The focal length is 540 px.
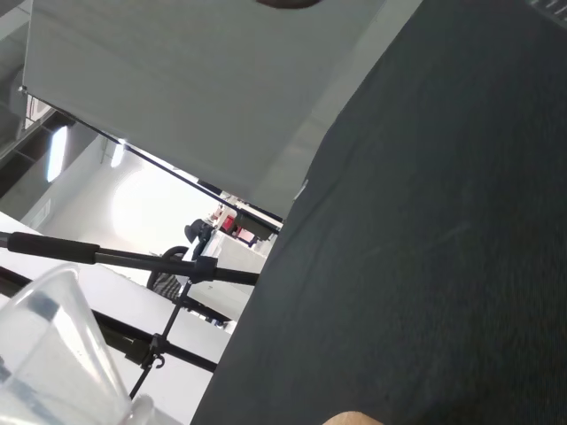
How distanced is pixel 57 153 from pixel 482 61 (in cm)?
694.5

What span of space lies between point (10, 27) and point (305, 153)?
502.2 centimetres

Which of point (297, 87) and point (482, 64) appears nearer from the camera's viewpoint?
point (482, 64)

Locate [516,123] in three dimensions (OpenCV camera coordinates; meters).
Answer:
(0.106, -0.042, 0.251)

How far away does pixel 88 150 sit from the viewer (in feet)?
23.143

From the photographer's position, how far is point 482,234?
0.222 meters

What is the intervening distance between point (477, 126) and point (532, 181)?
0.307 feet

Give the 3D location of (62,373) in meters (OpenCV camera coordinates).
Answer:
(-0.056, 0.040, 0.137)

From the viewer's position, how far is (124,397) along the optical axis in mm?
151

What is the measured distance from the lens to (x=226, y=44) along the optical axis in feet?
5.919

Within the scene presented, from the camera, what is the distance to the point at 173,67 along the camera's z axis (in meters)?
1.922

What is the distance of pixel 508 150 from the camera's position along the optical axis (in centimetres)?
24.3

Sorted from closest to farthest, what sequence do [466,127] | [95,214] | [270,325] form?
[466,127], [270,325], [95,214]

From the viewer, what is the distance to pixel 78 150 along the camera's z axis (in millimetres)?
6964

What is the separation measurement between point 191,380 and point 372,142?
1973mm

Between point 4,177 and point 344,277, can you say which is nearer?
point 344,277

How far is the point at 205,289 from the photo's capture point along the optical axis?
285.9 cm

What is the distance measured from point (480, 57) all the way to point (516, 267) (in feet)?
0.701

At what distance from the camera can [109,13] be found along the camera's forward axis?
1.833m

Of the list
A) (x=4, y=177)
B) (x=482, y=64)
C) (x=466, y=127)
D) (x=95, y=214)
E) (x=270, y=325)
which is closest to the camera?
(x=466, y=127)

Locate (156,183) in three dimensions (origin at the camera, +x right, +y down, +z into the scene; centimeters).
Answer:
(-171.9, -39.9, 719.7)

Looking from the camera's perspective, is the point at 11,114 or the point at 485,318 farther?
the point at 11,114

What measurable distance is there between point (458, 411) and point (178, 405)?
7.343ft
